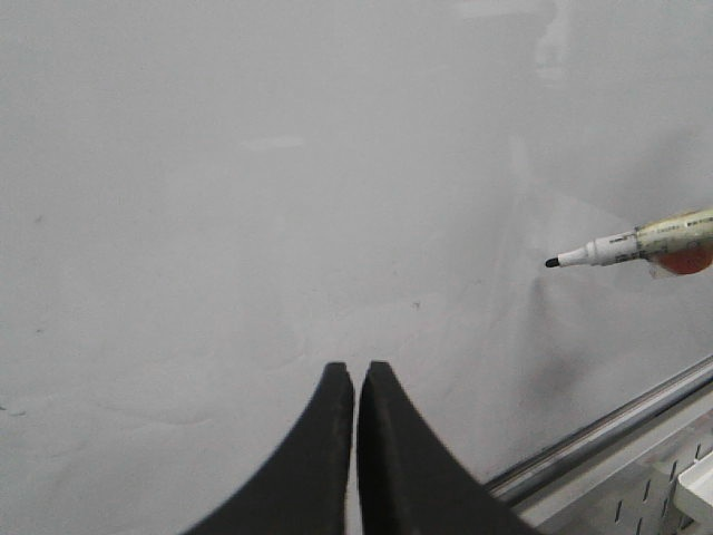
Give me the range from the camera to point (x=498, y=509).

I'd say 6.6 cm.

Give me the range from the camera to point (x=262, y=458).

I'd say 23.3 cm.

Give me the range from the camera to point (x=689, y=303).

I'd say 39.9 cm.

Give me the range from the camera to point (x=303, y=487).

I'd say 7.0 cm.

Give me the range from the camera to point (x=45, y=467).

I'd say 18.7 cm.

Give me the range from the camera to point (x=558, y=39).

I'd say 26.4 cm.

